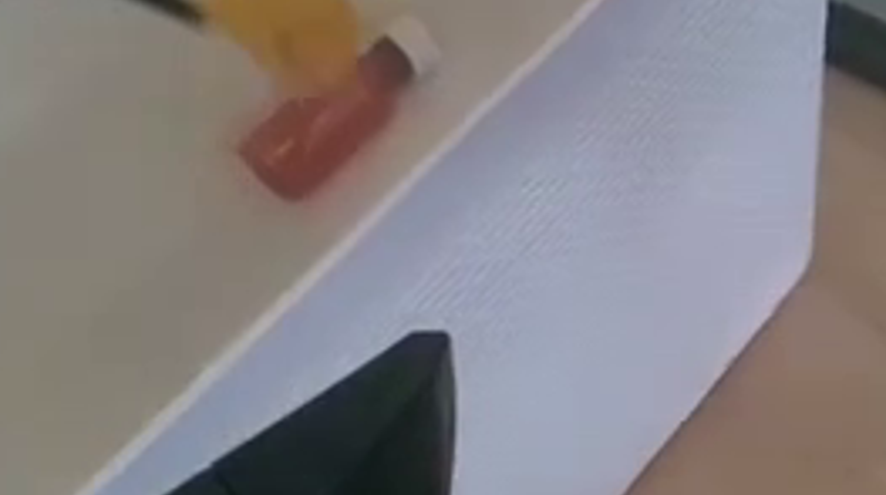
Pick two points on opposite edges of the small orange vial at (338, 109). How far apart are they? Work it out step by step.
Physical size ≈ 10.5 cm
Opposite edges: (260, 180), (425, 31)
Size in the image = sqrt((425 - 260)^2 + (180 - 31)^2) = 222 px
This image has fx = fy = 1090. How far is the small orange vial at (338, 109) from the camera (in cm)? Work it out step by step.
Depth = focal length * physical size / size in the image = 1090 * 10.5 / 222 = 51.6 cm
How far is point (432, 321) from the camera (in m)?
0.244
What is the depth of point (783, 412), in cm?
40.4
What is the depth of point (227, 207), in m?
0.518
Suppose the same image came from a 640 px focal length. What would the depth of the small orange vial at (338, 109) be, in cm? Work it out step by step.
Depth = focal length * physical size / size in the image = 640 * 10.5 / 222 = 30.3 cm
